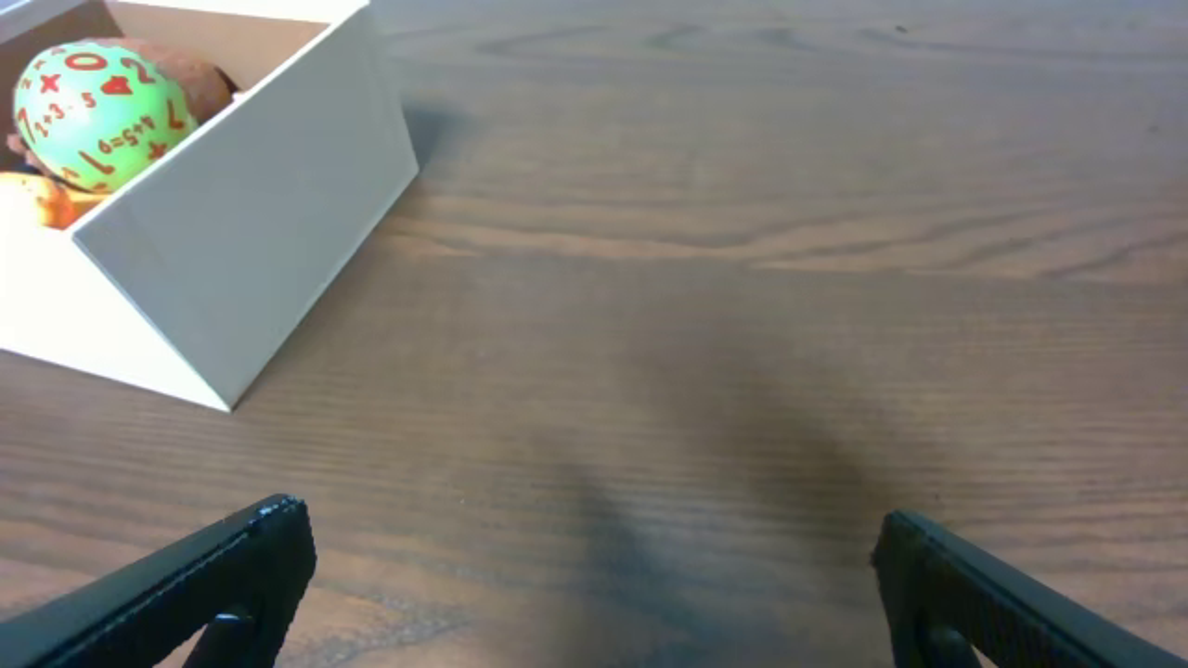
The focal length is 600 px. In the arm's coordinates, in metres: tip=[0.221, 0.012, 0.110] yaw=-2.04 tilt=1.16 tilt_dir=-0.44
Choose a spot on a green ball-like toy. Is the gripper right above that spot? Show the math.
Green ball-like toy: at (101, 112)
Where the gripper would land: below the image
Offset right in the image ≈ -0.206 m
Offset up in the image ≈ 0.197 m
Image right, in the arm's axes = (cos(yaw), sin(yaw)) = (cos(-2.04), sin(-2.04)) = (-0.452, -0.892)
Image up, in the arm's axes = (-sin(yaw), cos(yaw)) = (0.892, -0.452)
Move = offset right × image right + offset up × image up = -0.206 × (-0.452, -0.892) + 0.197 × (0.892, -0.452) = (0.269, 0.095) m
New position = tip + move = (0.221, 0.012) + (0.269, 0.095) = (0.490, 0.107) m
Length of the move = √(0.269² + 0.095²) = 0.285 m
Lined up (within 0.02 m)? 0.285 ≥ 0.02, so no
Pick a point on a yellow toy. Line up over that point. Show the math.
Yellow toy: at (39, 203)
Where the gripper would land: below the image
Offset right in the image ≈ -0.217 m
Offset up in the image ≈ 0.154 m
Image right, in the arm's axes = (cos(yaw), sin(yaw)) = (cos(-2.04), sin(-2.04)) = (-0.452, -0.892)
Image up, in the arm's axes = (-sin(yaw), cos(yaw)) = (0.892, -0.452)
Move = offset right × image right + offset up × image up = -0.217 × (-0.452, -0.892) + 0.154 × (0.892, -0.452) = (0.235, 0.124) m
New position = tip + move = (0.221, 0.012) + (0.235, 0.124) = (0.456, 0.136) m
Length of the move = √(0.235² + 0.124²) = 0.266 m
Lined up before moving (within 0.02 m)? 0.266 ≥ 0.02, so no
